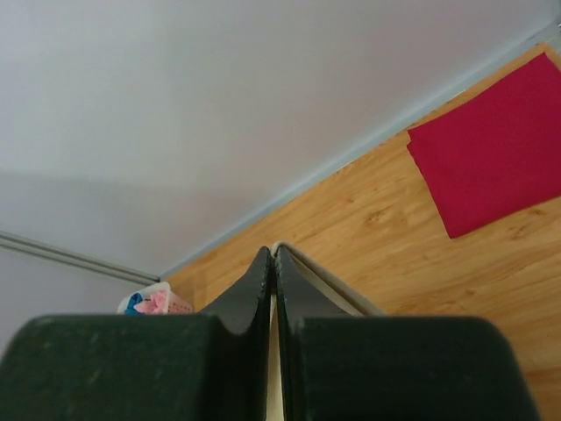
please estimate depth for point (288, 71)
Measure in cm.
Approx. 57.6cm
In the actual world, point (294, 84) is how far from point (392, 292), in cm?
Approx. 39.0cm
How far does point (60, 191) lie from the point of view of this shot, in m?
Approx. 0.747m
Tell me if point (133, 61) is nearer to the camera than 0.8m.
Yes
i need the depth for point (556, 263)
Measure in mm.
Approx. 420mm
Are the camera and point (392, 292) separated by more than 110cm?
No
